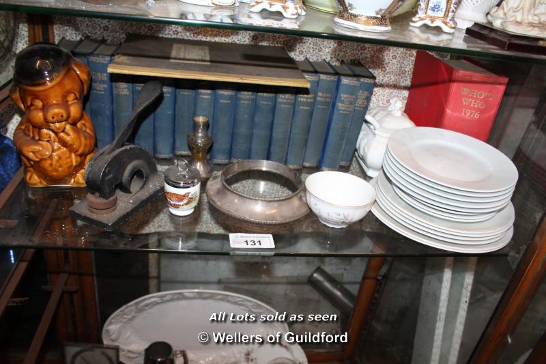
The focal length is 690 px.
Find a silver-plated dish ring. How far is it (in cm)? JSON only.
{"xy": [257, 203], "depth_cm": 112.7}
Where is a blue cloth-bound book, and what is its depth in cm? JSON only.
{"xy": [302, 117], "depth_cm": 124.5}
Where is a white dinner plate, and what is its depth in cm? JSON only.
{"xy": [437, 242], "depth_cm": 112.8}
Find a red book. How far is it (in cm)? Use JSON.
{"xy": [454, 95], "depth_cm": 121.6}
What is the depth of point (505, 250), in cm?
116.2
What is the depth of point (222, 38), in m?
1.31
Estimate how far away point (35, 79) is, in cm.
104.7
